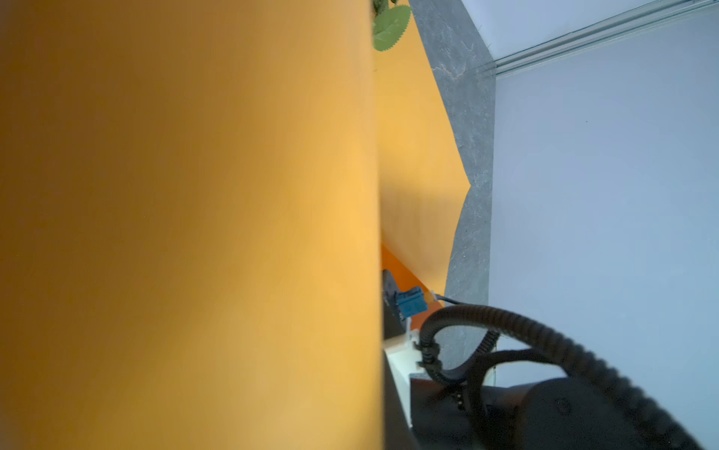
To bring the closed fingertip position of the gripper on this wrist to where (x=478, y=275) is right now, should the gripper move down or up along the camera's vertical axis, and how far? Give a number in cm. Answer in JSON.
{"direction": "down", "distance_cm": 6.9}

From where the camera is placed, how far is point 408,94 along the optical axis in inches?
13.98

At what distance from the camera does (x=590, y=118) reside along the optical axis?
59.0 cm

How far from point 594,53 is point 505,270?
0.52 meters

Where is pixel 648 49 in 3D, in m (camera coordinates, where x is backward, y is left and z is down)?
(-0.535, -0.604, -0.341)

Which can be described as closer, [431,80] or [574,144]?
[431,80]

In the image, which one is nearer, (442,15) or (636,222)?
(442,15)

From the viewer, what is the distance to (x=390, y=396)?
0.07 meters

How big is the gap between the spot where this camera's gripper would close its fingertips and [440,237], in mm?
369

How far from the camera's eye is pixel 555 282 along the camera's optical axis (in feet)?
2.05

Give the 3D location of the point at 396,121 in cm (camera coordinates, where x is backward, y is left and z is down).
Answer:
(-33.5, -4.4, -12.3)

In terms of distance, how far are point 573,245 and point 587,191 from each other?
0.12 m

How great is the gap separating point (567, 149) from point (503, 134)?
14.6 cm

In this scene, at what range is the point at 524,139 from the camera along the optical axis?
2.153ft

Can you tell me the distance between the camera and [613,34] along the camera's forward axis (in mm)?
556

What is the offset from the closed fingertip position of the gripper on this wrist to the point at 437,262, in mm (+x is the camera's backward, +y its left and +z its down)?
(-339, -126, 16)

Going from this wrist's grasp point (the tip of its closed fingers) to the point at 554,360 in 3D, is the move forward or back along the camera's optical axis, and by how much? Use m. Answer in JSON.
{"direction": "back", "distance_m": 0.017}

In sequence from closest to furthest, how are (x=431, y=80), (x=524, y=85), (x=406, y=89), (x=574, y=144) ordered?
(x=406, y=89), (x=431, y=80), (x=574, y=144), (x=524, y=85)

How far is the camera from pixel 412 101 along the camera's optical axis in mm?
362

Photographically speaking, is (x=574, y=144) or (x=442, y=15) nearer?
(x=442, y=15)

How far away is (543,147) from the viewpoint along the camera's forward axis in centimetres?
63.6

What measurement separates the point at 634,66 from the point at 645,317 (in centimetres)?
50.6

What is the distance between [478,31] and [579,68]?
0.875 ft

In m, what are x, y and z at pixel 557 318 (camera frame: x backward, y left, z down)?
(-0.623, -0.476, 0.224)

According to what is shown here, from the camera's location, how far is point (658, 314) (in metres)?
0.53

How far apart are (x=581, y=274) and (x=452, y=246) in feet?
1.22

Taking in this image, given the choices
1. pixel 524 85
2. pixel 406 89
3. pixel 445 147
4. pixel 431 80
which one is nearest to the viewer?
pixel 406 89
